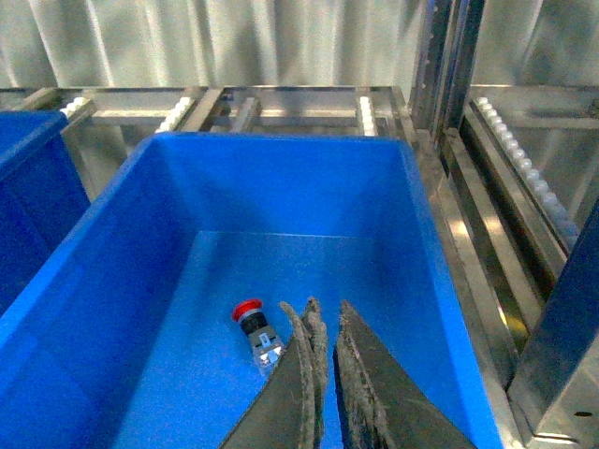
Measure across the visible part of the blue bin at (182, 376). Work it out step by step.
Physical span ≈ 35.3 cm
Edge pixels: (25, 290), (453, 290)
Span in pixels = 453 − 25 = 428 px
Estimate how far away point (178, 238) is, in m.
0.565
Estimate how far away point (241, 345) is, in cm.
45.1
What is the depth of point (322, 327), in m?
0.085
